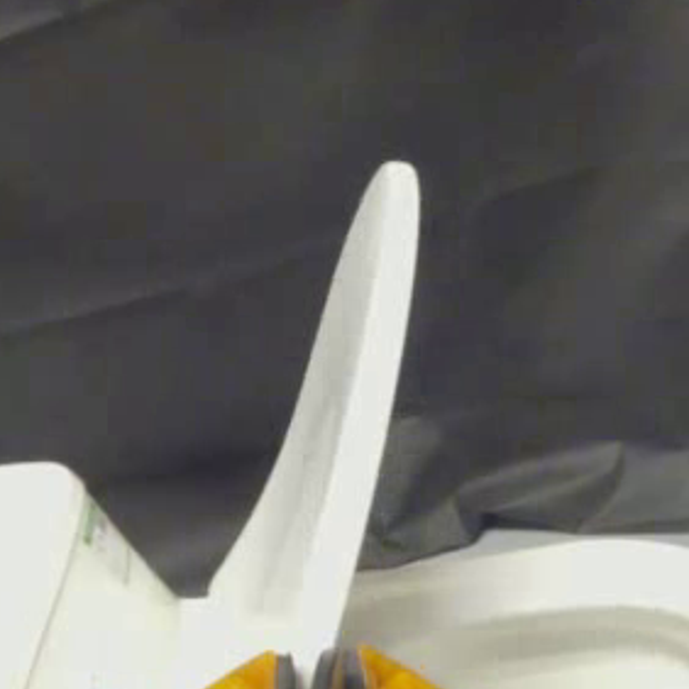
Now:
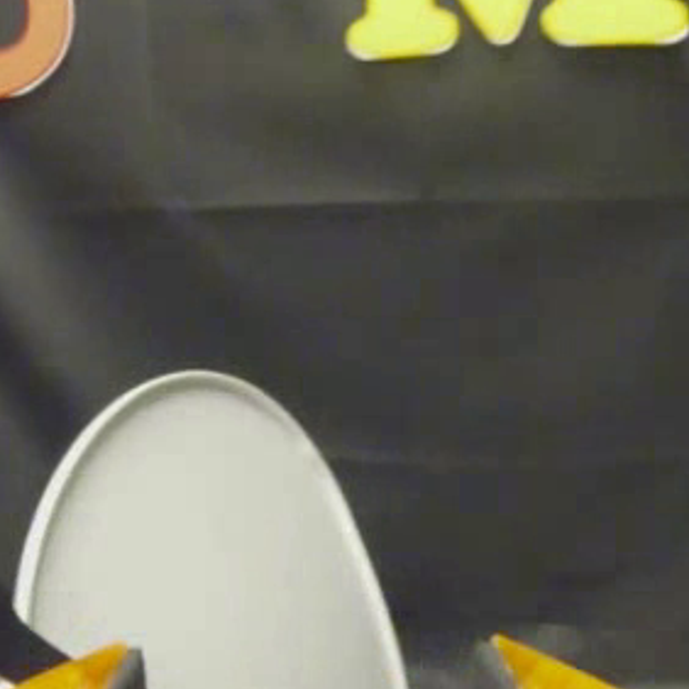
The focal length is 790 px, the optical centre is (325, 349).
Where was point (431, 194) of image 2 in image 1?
[73, 7]
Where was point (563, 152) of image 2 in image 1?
out of view
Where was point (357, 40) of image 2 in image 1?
out of view
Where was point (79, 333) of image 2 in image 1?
out of view
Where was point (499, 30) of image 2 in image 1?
out of view
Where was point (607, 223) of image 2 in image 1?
out of view
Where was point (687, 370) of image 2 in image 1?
[423, 115]
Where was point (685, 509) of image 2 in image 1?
[481, 267]
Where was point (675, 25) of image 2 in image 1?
out of view
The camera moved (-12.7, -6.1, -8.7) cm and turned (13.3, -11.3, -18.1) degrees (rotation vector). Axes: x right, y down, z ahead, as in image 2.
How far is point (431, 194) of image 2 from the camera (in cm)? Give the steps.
In image 1: (73, 7)
Lens distortion: too large to triangulate
Estimated depth ≈ 93.1 cm
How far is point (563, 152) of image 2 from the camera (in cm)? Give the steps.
In image 1: out of view, so can't triangulate
Estimated depth ≈ 86.0 cm
